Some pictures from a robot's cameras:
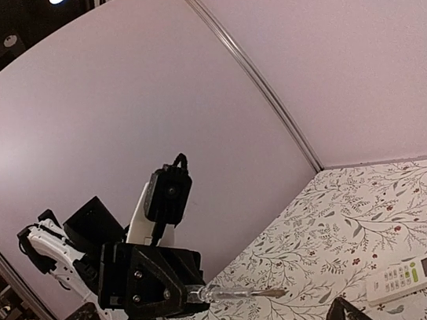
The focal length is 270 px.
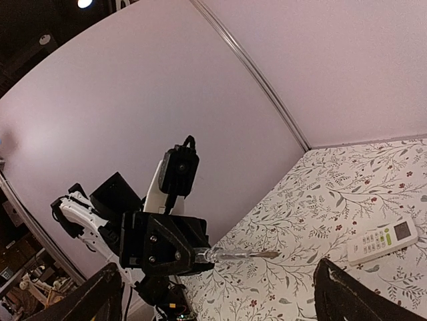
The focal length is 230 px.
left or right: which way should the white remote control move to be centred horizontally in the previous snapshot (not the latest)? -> left
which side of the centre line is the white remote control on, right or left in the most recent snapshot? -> right
